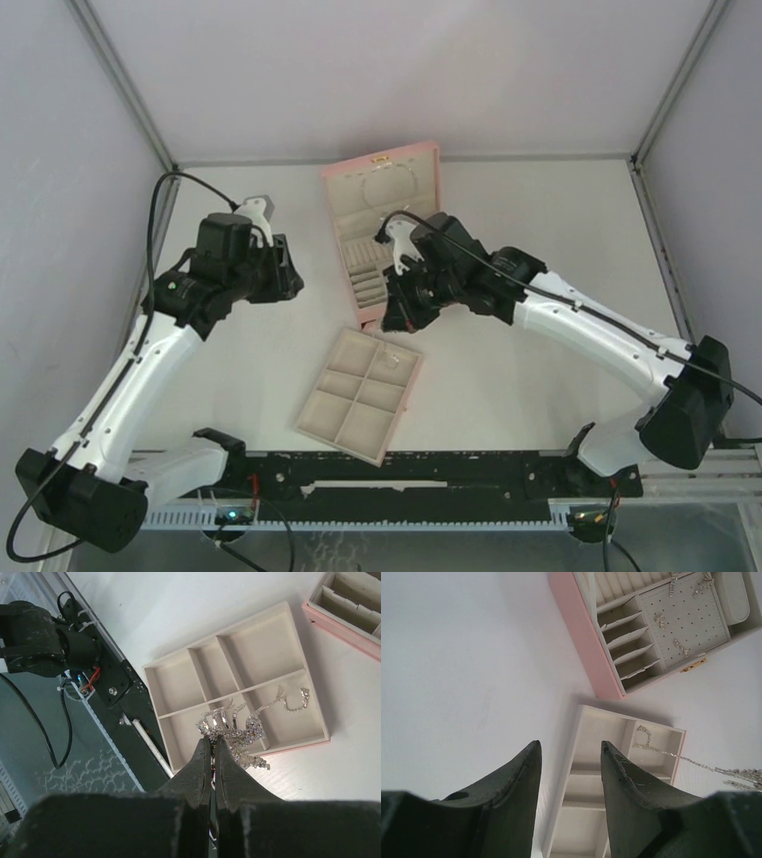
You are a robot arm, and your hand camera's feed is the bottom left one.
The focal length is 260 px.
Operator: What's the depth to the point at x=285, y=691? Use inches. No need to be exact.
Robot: about 12 in
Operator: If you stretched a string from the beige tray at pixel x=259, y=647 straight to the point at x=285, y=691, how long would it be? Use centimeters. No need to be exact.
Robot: about 7 cm
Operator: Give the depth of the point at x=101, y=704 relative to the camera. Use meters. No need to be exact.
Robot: about 0.48 m
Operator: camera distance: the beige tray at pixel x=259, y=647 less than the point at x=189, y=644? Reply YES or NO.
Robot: YES
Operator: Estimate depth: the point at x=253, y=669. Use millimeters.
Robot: about 329 mm
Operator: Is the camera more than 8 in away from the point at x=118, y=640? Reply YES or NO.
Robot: YES
